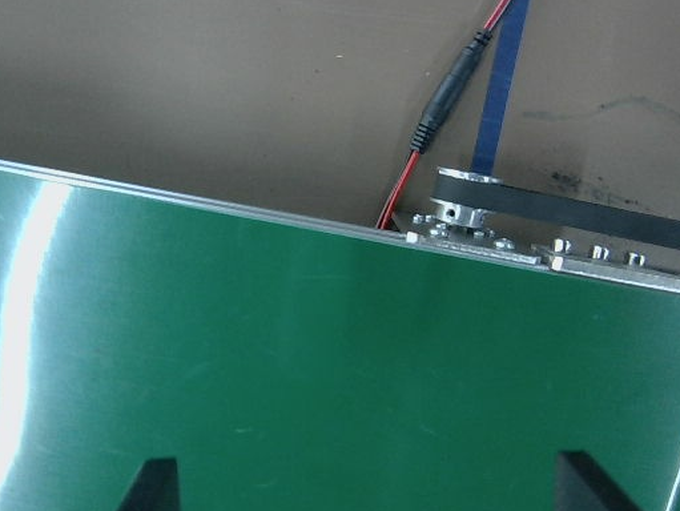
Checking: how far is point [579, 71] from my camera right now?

28 cm.

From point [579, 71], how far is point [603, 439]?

16 cm.

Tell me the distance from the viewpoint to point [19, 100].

27 cm.

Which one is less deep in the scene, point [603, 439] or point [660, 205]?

Point [603, 439].

